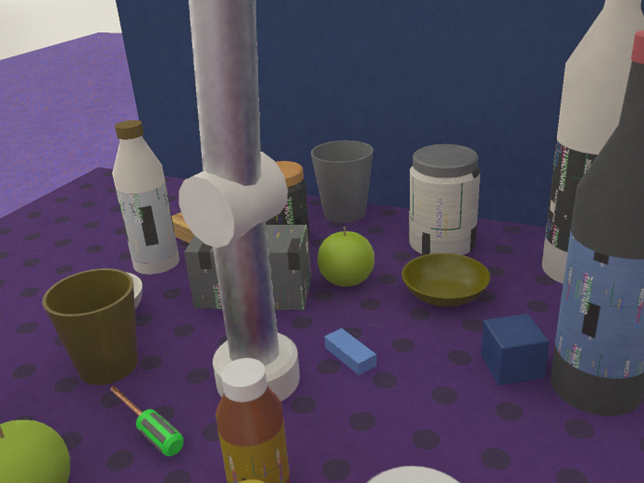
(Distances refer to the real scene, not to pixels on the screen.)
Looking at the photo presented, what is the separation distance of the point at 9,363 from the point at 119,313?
0.523 feet

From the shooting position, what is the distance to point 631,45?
0.591 metres

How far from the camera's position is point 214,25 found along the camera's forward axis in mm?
418

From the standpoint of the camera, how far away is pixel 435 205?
0.739 metres

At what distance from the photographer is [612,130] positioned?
2.025 feet

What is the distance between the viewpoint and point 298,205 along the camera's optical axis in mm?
785

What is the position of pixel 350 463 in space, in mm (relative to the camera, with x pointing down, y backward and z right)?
(174, -507, 22)

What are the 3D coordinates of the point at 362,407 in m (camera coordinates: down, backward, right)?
(0.145, -0.561, 0.035)

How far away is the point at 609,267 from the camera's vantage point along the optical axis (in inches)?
18.71

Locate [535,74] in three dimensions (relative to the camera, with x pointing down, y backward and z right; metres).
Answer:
(-0.230, -0.885, 0.294)

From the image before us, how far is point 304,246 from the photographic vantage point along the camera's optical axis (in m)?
0.701

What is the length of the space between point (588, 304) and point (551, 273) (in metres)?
0.232

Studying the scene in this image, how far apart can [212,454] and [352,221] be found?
429mm

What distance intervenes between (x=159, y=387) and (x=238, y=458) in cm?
18.0

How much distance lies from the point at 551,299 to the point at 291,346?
0.294 metres

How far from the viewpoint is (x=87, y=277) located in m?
0.623

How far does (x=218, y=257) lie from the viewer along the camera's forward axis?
516mm

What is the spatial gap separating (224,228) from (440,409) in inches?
9.63
